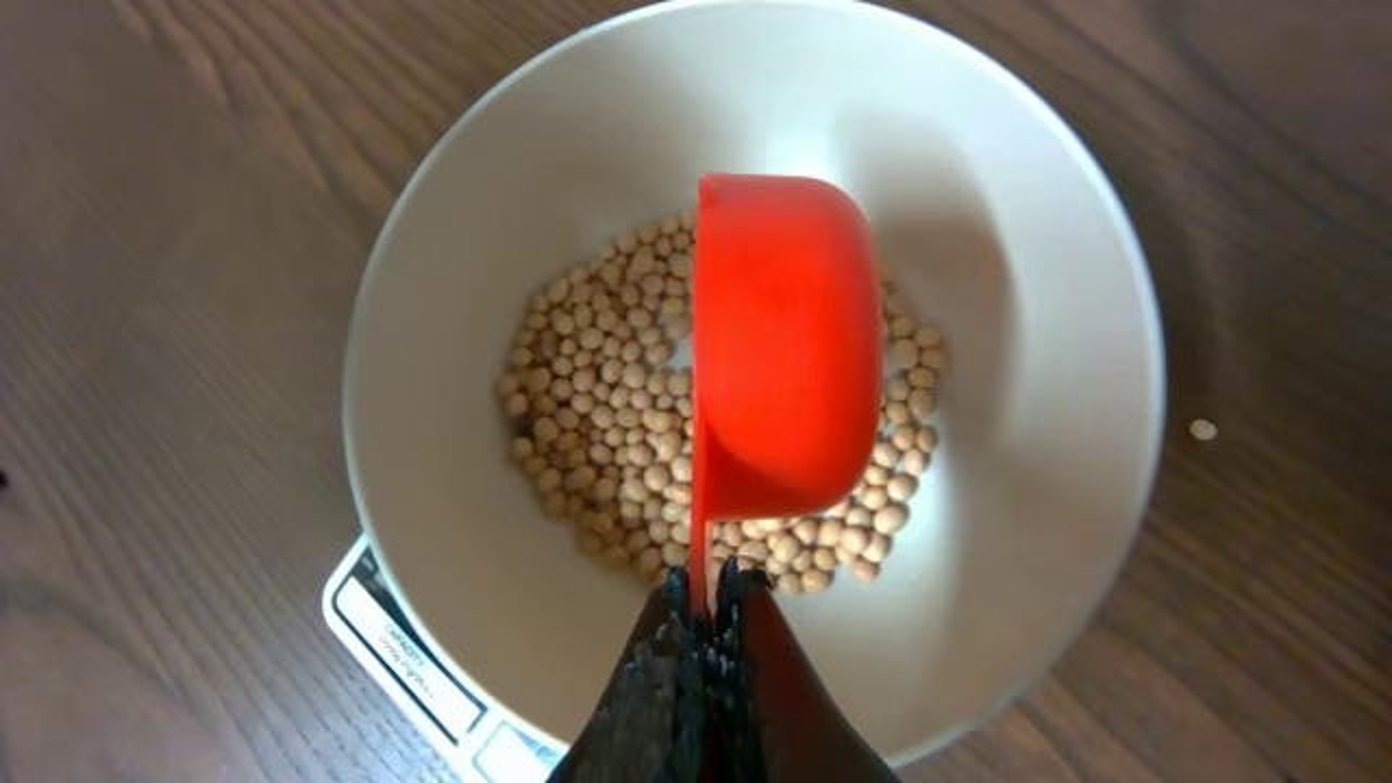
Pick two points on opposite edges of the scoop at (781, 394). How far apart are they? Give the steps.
True size ≈ 2.7 cm
Edge pixels: (694, 394), (879, 394)
Size in pixels = 879 - 694 = 185 px
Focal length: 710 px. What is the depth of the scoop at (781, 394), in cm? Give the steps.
Distance = focal length × true size / size in pixels = 710 × 2.7 / 185 = 10.4 cm
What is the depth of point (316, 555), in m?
0.262
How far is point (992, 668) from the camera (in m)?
0.128
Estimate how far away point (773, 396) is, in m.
0.095
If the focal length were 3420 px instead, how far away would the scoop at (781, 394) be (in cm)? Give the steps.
Distance = focal length × true size / size in pixels = 3420 × 2.7 / 185 = 49.9 cm
